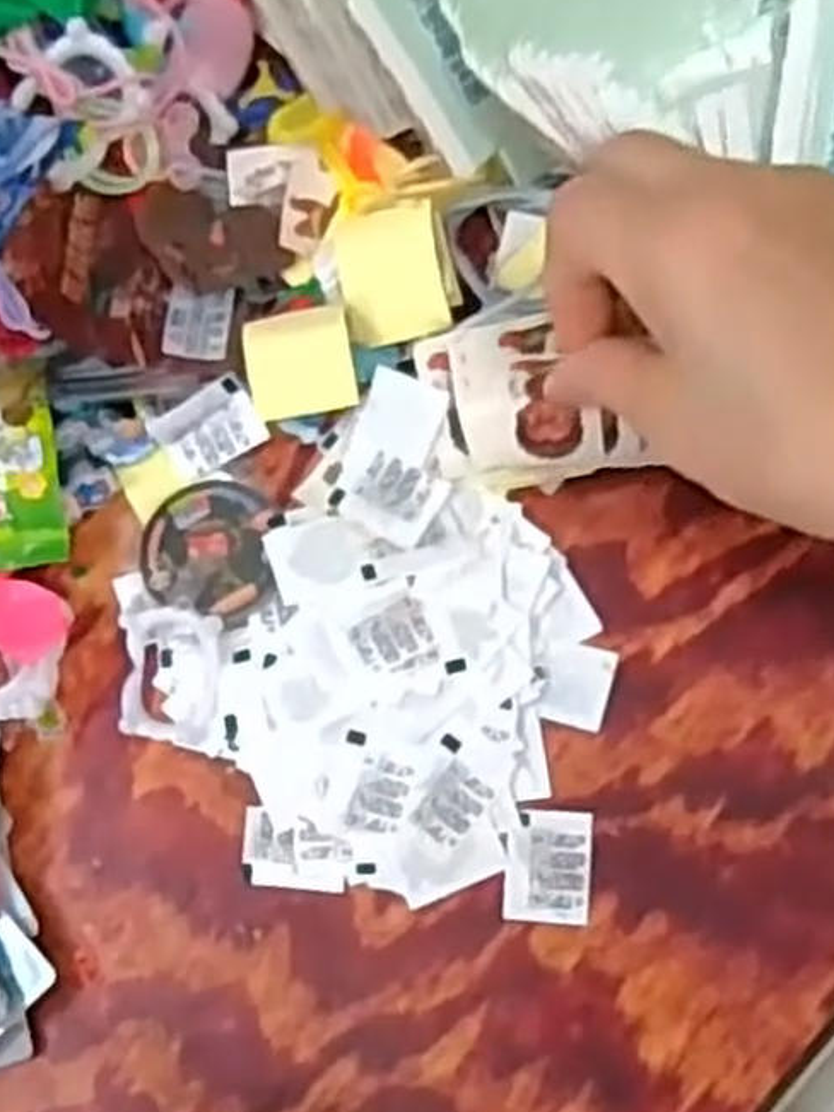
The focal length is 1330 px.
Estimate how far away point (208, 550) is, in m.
0.40
